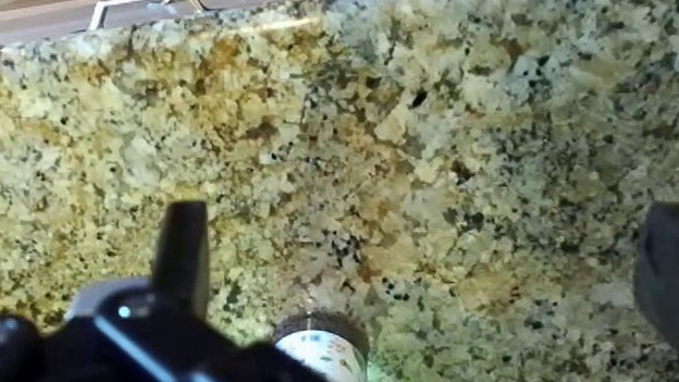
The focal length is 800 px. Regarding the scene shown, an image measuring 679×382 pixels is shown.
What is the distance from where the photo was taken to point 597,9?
466mm

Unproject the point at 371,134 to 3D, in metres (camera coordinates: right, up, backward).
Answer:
(0.019, 0.035, -0.493)

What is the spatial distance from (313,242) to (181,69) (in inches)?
5.49

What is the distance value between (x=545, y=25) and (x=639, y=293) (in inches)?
12.96

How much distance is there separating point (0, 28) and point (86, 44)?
48.8cm

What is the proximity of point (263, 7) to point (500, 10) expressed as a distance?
13.8 cm

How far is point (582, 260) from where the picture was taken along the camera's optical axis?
52.1 cm

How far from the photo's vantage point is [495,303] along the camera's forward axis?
0.533 metres

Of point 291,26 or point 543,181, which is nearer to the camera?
point 291,26

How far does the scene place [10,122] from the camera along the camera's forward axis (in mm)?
491

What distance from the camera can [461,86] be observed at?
48.2 centimetres

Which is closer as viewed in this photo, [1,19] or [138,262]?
[138,262]

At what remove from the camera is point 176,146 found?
496mm

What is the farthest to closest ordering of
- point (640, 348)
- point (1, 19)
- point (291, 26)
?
point (1, 19) → point (640, 348) → point (291, 26)

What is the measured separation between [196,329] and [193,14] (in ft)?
1.319

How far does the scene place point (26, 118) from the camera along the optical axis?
1.607 ft

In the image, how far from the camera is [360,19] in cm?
46.9

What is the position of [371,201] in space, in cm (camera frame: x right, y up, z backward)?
(2.0, -0.7, -50.8)

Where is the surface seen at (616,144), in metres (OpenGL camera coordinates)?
(0.165, 0.029, -0.493)

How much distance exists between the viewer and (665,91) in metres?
0.482

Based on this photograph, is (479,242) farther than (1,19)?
No

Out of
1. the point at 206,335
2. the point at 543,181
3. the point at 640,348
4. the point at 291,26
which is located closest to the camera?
the point at 206,335

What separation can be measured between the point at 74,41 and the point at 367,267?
234mm
